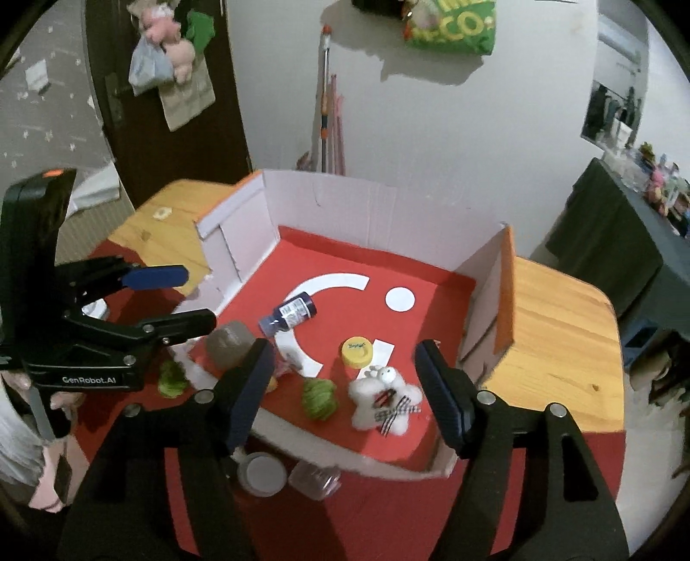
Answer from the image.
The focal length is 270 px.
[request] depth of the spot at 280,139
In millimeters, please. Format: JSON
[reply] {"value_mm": 1347}
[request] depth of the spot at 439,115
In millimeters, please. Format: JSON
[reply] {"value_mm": 924}
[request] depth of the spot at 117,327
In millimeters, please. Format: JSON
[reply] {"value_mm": 106}
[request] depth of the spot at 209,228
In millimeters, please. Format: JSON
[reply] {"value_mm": 241}
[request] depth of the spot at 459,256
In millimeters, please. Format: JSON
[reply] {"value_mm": 259}
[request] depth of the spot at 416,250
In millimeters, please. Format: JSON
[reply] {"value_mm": 281}
